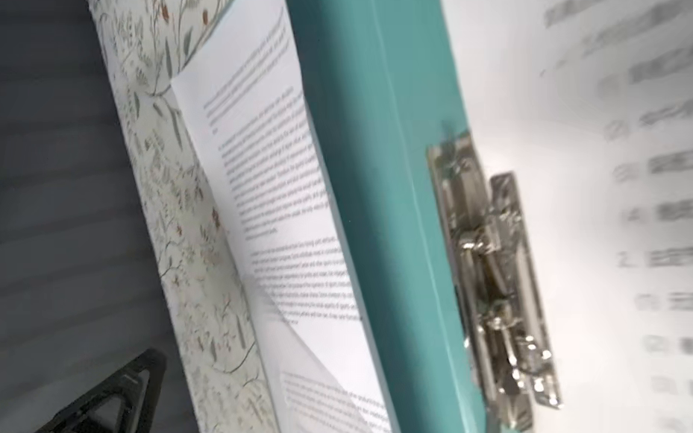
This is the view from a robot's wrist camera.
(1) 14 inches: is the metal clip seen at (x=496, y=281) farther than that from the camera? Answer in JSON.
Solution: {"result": false}
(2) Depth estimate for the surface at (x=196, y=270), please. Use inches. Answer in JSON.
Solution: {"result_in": 19.7}
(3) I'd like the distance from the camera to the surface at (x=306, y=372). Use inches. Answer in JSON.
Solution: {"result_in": 12.6}
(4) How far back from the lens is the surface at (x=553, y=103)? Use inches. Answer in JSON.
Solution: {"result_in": 5.1}
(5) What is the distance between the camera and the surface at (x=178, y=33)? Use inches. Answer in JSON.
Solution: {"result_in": 15.1}
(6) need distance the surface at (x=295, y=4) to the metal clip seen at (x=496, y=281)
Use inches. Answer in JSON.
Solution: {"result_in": 5.9}
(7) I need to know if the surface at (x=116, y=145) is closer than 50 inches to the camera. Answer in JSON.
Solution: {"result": true}
